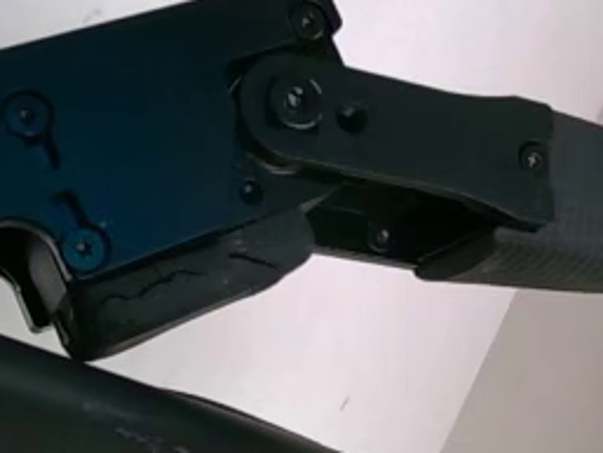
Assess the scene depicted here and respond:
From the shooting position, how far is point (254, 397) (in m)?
0.460

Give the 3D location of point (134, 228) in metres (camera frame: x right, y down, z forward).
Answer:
(-0.014, 0.000, 0.079)

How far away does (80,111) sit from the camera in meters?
0.079

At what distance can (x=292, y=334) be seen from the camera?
0.471 m

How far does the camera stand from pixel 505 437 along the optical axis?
0.774m

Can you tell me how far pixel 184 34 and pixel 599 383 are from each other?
75.9cm

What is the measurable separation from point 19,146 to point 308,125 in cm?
2.5

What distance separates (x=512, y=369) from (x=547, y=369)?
30 mm

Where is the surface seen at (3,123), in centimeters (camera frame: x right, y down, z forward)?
(-2.4, -0.8, 7.7)

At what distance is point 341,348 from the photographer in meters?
0.523

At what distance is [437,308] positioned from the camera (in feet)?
2.059

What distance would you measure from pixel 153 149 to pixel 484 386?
29.31 inches

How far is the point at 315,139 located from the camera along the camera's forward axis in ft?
0.279

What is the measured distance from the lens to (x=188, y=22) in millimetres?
85

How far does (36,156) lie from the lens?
77 millimetres

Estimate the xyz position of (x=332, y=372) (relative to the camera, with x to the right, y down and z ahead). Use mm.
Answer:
(18, 83, 522)
